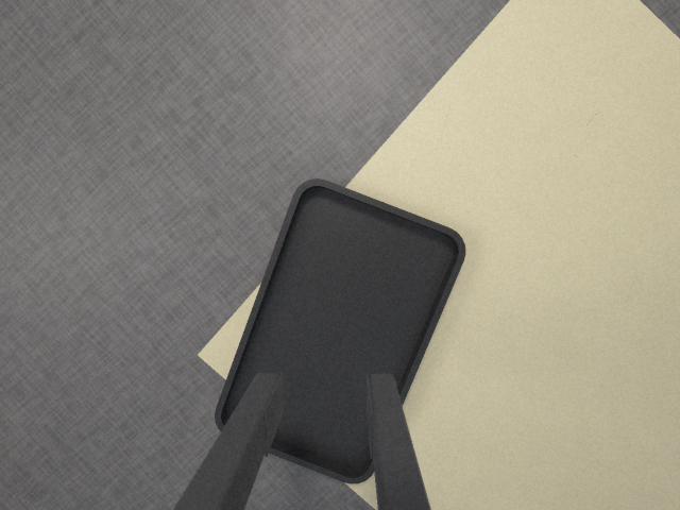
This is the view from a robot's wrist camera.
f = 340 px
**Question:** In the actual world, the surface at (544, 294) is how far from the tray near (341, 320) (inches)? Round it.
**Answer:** 5 inches

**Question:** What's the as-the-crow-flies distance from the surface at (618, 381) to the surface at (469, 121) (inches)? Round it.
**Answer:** 7 inches

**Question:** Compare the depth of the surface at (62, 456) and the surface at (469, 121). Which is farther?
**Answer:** the surface at (62, 456)

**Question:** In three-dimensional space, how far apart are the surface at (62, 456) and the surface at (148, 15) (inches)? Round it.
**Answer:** 11 inches

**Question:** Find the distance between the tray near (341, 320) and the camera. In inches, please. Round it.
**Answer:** 8 inches

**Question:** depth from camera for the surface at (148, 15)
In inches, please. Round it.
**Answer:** 8 inches

